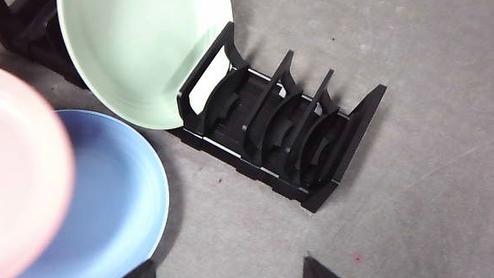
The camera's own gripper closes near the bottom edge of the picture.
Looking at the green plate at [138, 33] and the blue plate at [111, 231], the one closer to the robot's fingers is the blue plate.
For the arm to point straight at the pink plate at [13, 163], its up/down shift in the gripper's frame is 0.034 m down.
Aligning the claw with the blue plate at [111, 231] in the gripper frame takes 0.113 m to the left and 0.108 m down.
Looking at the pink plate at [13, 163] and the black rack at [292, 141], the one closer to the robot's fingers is the black rack.
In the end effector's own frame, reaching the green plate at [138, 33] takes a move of 0.089 m to the left, 0.069 m up and 0.298 m forward.
